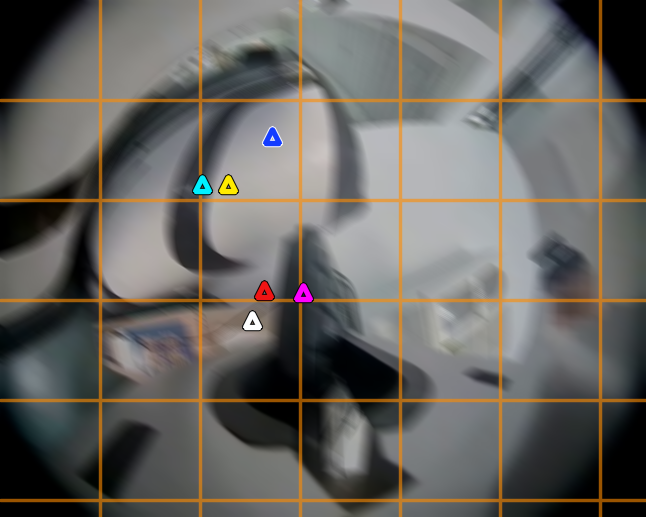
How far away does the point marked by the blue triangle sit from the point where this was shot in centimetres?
23.0 cm
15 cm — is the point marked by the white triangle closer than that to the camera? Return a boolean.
false
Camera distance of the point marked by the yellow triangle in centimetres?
23.9 cm
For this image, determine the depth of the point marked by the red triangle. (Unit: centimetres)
81.9 cm
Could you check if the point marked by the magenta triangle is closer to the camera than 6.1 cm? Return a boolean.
false
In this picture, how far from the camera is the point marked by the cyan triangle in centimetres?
22.4 cm
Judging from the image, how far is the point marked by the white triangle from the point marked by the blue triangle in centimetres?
37.2 cm
